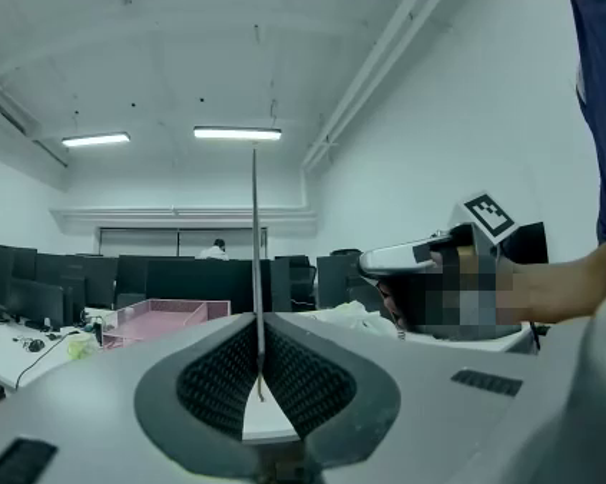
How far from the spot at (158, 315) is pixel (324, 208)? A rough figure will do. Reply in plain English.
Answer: From pixel (324, 208) to the spot at (158, 315) it is 339 centimetres.
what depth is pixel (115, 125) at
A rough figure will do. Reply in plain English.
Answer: As far as I can tell, pixel (115, 125) is 224 centimetres from the camera.
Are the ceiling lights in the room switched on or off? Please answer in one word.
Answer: On
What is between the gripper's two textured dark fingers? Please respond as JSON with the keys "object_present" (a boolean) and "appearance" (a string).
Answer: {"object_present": true, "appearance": "a thin, upright, straight object"}
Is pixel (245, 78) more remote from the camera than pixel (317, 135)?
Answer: Nope
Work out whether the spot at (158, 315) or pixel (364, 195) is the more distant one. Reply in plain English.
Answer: Of the spot at (158, 315) and pixel (364, 195), the camera is farther from pixel (364, 195).
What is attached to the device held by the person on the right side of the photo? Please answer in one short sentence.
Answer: A black-and-white square marker is attached to the device.
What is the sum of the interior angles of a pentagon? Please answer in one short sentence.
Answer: The interior angles of a pentagon sum to 540 degrees.
